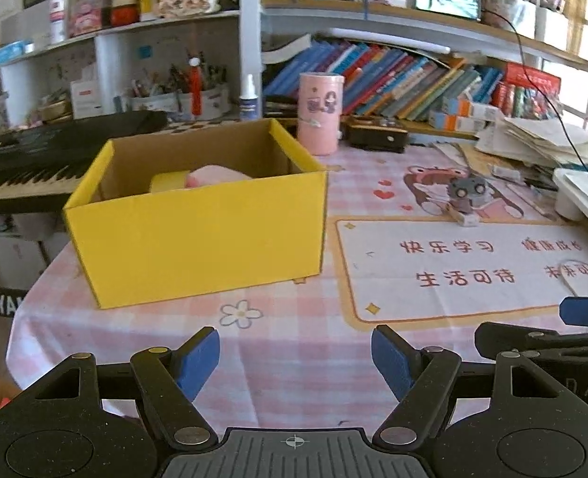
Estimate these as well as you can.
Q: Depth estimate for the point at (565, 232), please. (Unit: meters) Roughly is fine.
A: 0.47 m from the camera.
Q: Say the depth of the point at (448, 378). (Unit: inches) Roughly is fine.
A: Approximately 3 in.
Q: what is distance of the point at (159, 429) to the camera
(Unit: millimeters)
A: 60 mm, roughly.
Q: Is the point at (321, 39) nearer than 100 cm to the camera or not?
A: Yes
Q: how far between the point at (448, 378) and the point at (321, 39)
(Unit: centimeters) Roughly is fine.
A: Around 86 cm.
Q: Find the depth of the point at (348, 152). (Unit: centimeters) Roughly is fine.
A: Looks like 71 cm.
